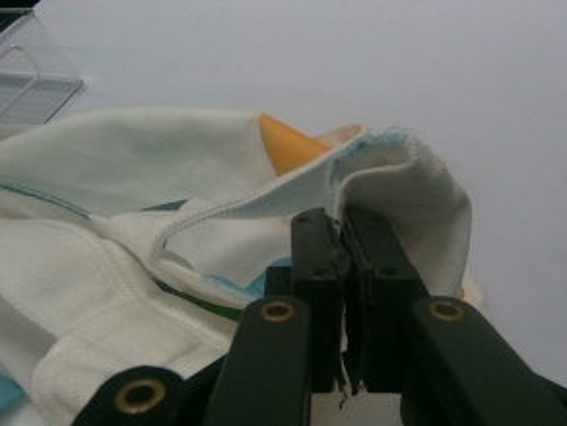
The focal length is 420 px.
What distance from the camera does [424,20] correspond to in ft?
1.194

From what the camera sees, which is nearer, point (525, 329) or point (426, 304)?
point (426, 304)

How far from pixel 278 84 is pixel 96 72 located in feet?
0.677

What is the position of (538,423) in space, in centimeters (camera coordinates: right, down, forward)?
(2.9, 2.4, 4.7)

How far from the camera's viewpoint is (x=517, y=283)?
0.213 meters

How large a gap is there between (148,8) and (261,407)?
542 mm

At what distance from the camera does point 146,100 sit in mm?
388

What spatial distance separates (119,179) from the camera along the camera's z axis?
265 millimetres

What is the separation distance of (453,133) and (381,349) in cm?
24.2

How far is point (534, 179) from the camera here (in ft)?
0.812

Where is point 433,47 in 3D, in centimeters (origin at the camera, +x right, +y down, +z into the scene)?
(12.3, -13.5, 34.0)

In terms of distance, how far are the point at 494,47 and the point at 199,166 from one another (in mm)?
247

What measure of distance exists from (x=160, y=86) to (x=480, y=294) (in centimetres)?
32.4

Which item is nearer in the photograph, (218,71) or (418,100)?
(418,100)

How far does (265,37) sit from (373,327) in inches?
14.91

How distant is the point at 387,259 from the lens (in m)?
0.081

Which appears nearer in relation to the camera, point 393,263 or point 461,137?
point 393,263

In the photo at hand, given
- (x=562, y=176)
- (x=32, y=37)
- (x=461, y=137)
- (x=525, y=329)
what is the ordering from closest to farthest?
(x=525, y=329)
(x=562, y=176)
(x=461, y=137)
(x=32, y=37)

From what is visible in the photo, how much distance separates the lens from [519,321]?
20.2cm

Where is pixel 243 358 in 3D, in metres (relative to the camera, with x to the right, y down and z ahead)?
(-0.006, 0.021, 0.061)

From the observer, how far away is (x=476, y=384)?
53 mm

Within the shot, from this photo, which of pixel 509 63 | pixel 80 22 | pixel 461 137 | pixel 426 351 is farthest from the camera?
pixel 80 22

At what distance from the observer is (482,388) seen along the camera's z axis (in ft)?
0.172
